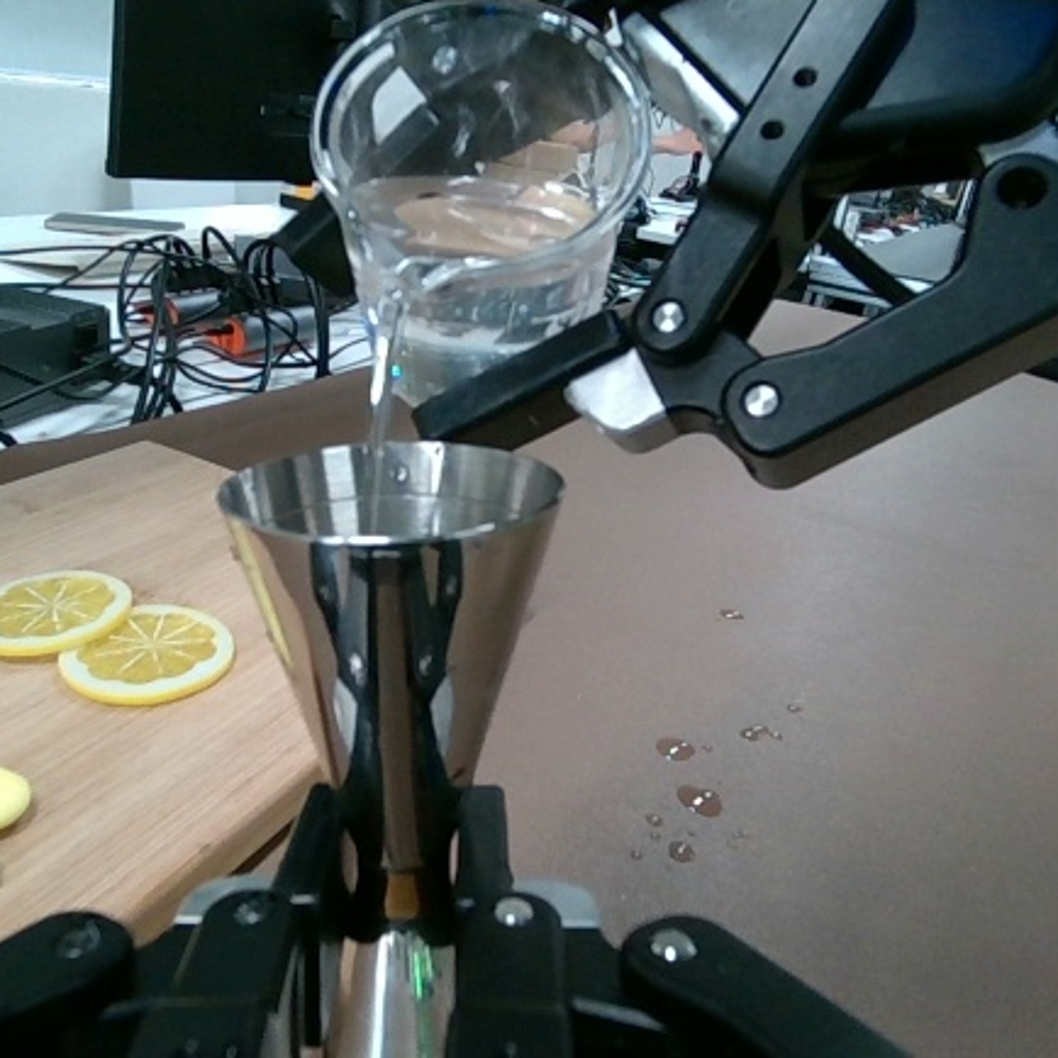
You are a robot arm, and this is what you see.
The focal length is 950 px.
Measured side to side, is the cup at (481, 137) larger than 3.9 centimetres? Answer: Yep.
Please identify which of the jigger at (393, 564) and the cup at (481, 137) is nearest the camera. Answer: The jigger.
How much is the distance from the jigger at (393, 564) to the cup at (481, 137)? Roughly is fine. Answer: 0.10 metres.
